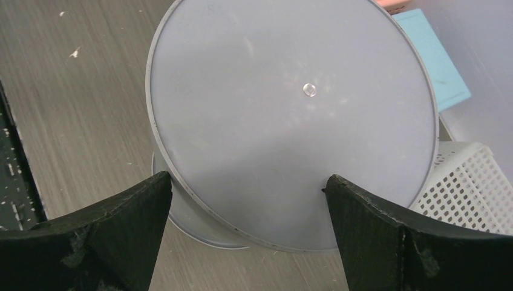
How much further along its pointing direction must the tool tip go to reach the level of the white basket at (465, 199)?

103 mm or so.

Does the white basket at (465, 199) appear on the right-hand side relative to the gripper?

yes

